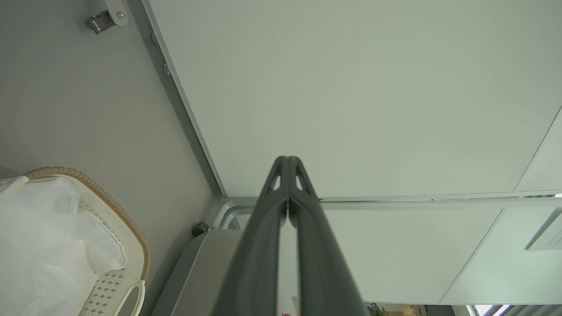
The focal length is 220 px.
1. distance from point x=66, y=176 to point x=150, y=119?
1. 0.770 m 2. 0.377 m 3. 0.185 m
2. 0.377 m
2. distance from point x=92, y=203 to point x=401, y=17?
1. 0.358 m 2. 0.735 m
2. 0.735 m
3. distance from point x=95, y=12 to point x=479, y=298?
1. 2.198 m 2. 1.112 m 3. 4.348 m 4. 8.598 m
1. 2.198 m
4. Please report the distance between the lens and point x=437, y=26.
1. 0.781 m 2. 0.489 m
2. 0.489 m
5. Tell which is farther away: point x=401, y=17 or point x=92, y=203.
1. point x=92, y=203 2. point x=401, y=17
2. point x=401, y=17
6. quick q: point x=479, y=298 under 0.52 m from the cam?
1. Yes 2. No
2. No
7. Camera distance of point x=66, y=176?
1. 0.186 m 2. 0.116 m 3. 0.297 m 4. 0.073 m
3. 0.297 m
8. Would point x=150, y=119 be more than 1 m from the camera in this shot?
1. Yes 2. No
2. No
